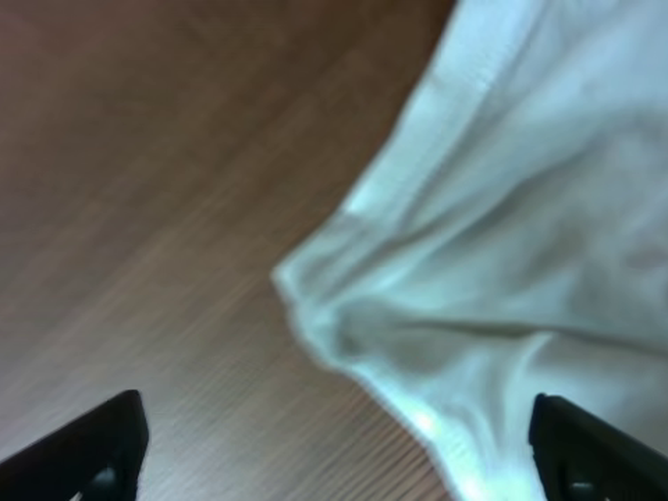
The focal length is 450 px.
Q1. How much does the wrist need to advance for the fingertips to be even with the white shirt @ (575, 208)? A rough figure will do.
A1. 2 inches.

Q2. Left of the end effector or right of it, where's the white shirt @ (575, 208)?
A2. Right.

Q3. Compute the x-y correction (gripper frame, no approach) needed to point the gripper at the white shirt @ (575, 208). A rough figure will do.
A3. 3 inches right; 1 inch up.

